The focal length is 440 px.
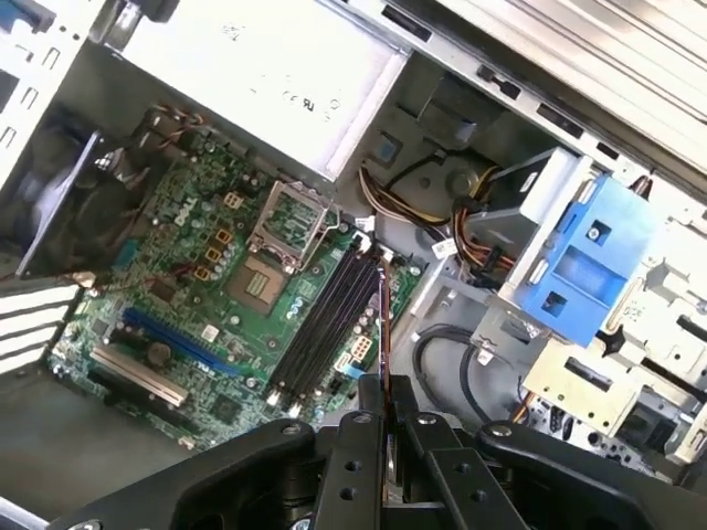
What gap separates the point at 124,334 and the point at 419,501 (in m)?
0.346

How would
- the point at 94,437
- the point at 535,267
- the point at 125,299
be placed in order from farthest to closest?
1. the point at 125,299
2. the point at 94,437
3. the point at 535,267

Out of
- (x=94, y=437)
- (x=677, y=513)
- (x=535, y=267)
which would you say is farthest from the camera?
(x=94, y=437)

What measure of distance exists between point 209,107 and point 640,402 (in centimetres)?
29.8

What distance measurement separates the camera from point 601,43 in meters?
0.209

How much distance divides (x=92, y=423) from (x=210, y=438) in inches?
3.76

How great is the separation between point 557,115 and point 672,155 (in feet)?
0.197

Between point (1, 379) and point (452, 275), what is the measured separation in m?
0.371

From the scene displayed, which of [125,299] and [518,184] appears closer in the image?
[518,184]

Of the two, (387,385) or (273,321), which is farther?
(273,321)

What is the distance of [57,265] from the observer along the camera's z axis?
0.261m

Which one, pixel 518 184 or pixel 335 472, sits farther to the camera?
pixel 518 184

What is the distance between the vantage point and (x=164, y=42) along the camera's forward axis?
0.224 metres

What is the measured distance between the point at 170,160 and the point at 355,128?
0.184 meters

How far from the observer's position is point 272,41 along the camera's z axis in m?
0.225

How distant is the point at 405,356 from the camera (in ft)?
1.309

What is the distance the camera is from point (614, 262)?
0.225 metres

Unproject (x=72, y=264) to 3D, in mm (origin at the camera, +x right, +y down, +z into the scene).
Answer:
(-180, -4, 276)

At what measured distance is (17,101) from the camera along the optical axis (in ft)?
0.688

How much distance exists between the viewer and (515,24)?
20.9cm

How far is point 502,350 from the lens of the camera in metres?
0.340

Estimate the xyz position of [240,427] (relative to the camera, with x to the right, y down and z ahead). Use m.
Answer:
(-0.101, 0.140, 0.386)

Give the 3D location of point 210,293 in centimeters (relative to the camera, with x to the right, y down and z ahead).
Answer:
(-12.4, 2.0, 37.6)
